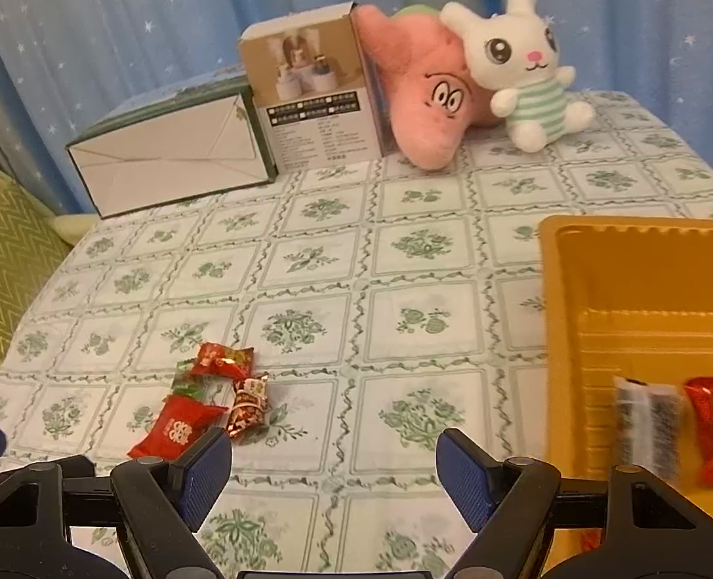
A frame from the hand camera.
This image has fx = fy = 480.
Distance of the spot at pixel (648, 280) from the lens?
Answer: 30.8 centimeters.
Which is nearer in depth, the spot at pixel (555, 408) or the spot at pixel (382, 520)?
Answer: The spot at pixel (555, 408).
Estimate the distance between the camera and the spot at pixel (414, 31).
Answer: 51.9 centimeters.
distance from camera to the spot at pixel (317, 435)?
Answer: 30.6 centimeters.
For this photo, is the spot at pixel (219, 284) or the spot at pixel (557, 19) closer to the camera?
Answer: The spot at pixel (219, 284).
